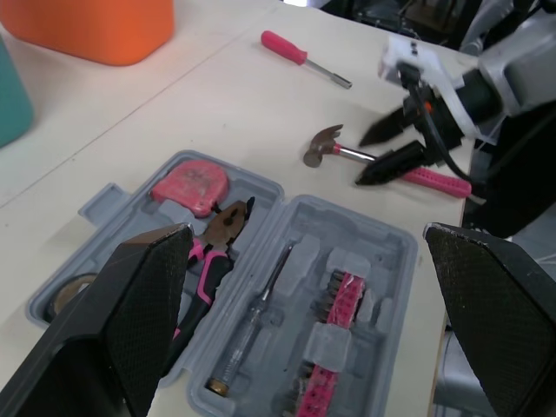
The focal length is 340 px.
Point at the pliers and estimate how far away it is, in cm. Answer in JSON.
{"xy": [211, 247], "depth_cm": 28.0}
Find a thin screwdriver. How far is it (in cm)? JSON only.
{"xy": [274, 43], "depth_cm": 52.6}
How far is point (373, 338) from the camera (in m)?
0.250
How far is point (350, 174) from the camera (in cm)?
37.5
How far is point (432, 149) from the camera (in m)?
0.307
